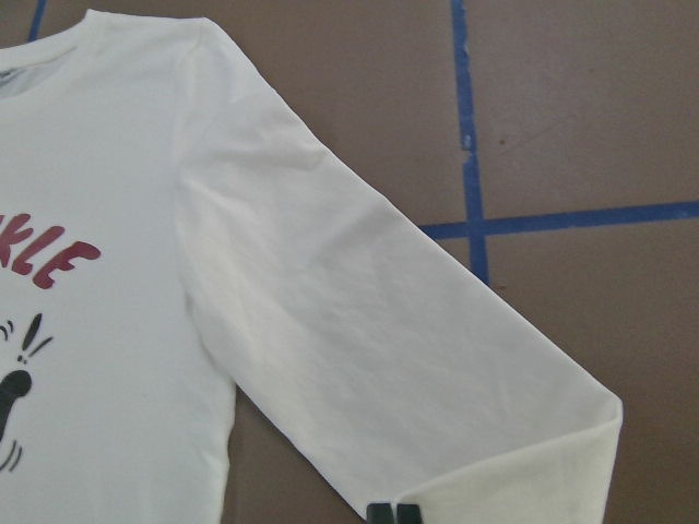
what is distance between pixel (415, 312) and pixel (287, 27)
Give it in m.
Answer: 0.256m
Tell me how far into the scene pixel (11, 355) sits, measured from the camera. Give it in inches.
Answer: 14.2in
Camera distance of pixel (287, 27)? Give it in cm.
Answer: 40.3cm
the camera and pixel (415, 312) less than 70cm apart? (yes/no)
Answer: yes
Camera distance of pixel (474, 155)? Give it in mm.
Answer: 324mm
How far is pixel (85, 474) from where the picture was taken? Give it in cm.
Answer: 31.5cm
